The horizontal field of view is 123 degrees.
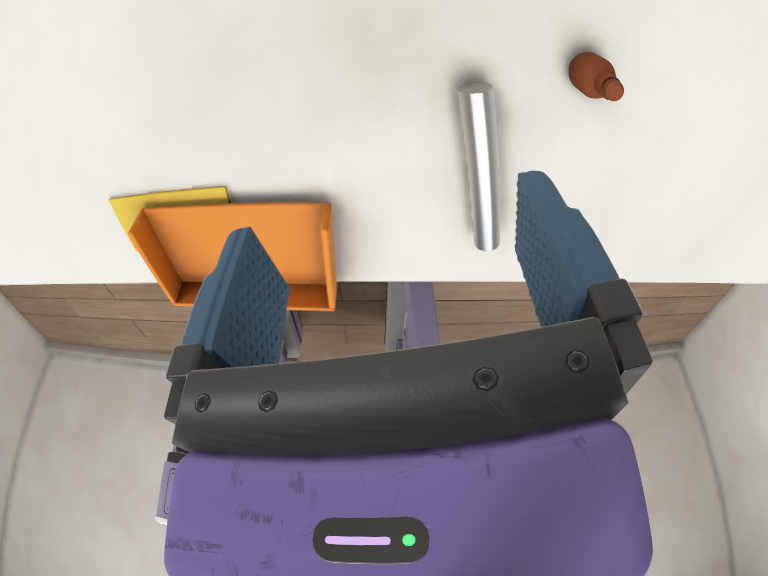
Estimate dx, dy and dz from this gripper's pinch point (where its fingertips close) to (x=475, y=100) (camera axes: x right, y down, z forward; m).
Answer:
(0.046, -0.079, 0.035)

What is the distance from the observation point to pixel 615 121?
18.4 cm

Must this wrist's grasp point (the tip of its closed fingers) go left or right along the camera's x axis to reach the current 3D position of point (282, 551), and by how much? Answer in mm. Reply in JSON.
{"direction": "left", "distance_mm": 19}

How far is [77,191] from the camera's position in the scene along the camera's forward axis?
0.210 metres

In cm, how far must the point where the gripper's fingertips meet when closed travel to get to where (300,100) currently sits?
11.4

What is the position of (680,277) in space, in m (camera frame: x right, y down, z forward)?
(0.338, -0.012, 0.309)

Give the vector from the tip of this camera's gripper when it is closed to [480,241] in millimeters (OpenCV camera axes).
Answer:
(67, -14, 118)

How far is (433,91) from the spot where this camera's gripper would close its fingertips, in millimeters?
108

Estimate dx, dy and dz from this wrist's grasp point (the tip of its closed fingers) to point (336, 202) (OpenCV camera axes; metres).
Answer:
(-0.035, -0.040, 0.111)

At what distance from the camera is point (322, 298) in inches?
11.59

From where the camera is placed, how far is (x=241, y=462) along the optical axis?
6.1cm

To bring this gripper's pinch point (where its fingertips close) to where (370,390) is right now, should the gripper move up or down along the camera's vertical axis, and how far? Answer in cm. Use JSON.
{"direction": "down", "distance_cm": 3.8}

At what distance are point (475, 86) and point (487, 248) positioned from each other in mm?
118

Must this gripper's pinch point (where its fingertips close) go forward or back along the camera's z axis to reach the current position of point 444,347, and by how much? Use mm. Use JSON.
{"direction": "back", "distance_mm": 63}

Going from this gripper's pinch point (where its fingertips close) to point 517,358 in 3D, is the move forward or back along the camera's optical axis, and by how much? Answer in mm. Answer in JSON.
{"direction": "back", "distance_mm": 68}

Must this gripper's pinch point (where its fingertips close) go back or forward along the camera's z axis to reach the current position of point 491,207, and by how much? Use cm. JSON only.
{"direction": "forward", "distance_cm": 9.1}

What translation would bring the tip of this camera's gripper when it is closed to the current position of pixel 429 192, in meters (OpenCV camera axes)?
(0.029, -0.046, 0.106)

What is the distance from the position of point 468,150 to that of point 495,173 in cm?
2.3

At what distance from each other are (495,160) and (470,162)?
15 millimetres

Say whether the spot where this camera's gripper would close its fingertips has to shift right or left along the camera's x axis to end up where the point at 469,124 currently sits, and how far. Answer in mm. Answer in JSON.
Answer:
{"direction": "right", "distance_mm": 45}
